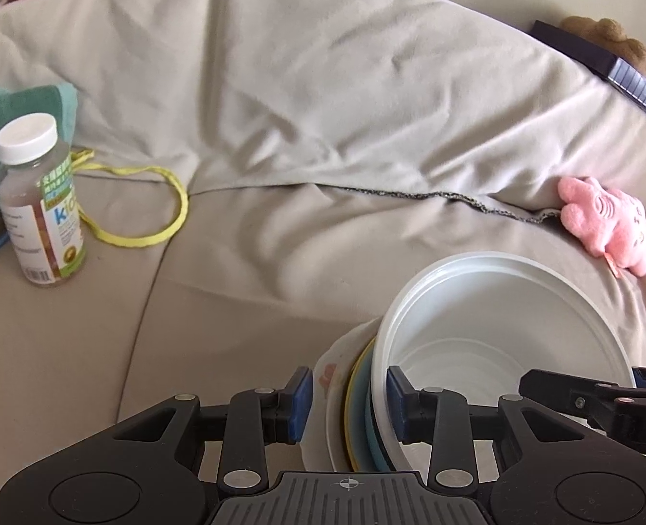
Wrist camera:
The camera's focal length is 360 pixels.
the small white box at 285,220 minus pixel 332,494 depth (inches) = no small white box visible
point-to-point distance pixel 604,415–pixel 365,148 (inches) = 17.3
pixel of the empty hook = can't see any empty hook
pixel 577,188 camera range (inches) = 18.9
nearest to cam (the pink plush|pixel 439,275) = pixel 439,275
